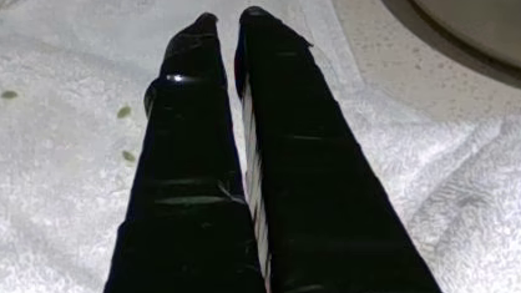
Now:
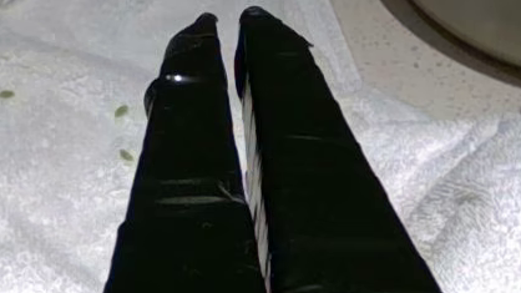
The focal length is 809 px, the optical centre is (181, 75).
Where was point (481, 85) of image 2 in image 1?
[483, 87]
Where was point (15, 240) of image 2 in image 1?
[18, 240]
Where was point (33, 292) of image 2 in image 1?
out of view
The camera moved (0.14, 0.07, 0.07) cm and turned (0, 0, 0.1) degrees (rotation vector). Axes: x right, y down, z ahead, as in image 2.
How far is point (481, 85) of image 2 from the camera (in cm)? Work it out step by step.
Same point in image 1: (483, 87)
Lens distortion: small
Corrected for the turn = (483, 87) rotated by (0, 0, -0.1) degrees = (483, 86)
Parallax in x = 483 - 481 = 2 px, too small to triangulate
Depth by eye ≈ 44.9 cm
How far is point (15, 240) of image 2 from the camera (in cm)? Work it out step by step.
Same point in image 1: (18, 240)
Lens distortion: small
Corrected for the turn = (18, 240) rotated by (0, 0, -0.1) degrees = (18, 240)
Parallax in x = 18 - 15 = 3 px, too small to triangulate
Depth by eye ≈ 35.6 cm
